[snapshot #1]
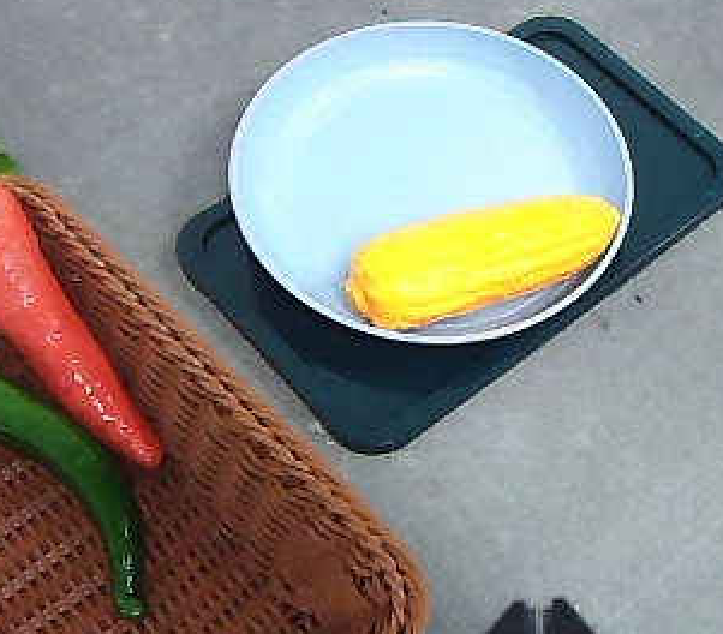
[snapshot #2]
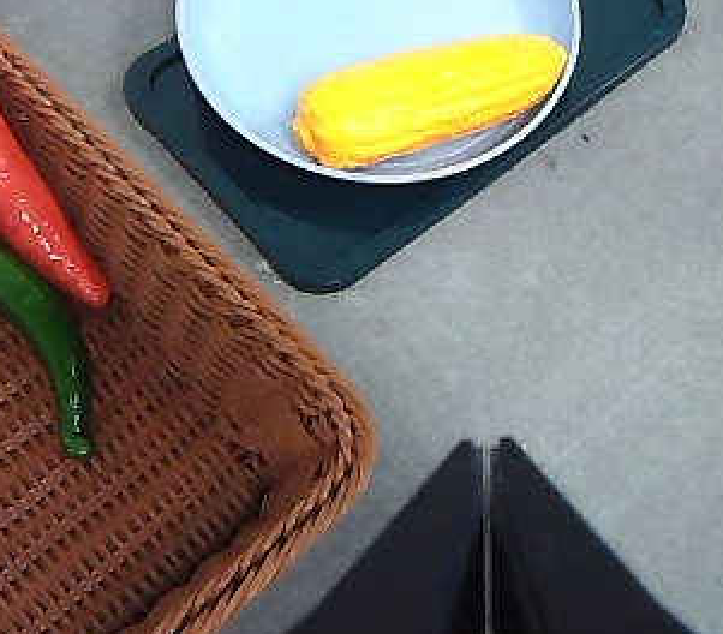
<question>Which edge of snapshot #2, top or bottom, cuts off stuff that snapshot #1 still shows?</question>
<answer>Top.</answer>
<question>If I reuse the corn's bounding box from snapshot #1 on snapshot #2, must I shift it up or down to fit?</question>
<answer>Up.</answer>
